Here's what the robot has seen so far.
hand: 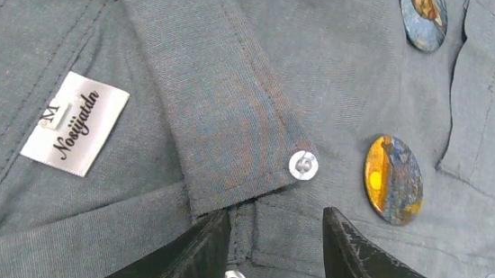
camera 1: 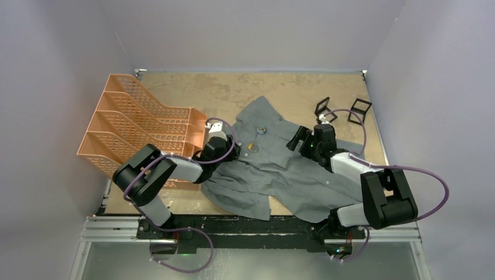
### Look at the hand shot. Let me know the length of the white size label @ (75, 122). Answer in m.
Around 0.033 meters

